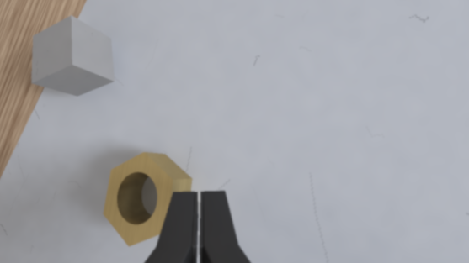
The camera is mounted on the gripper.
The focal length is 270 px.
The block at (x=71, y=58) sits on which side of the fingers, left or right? left
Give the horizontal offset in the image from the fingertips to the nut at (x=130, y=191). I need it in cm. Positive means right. -3.9
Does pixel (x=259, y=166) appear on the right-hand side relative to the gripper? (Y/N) Y
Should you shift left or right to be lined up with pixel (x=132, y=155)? left
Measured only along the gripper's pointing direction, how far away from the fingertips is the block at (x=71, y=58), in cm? 6.8
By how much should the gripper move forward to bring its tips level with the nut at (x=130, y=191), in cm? 3.9
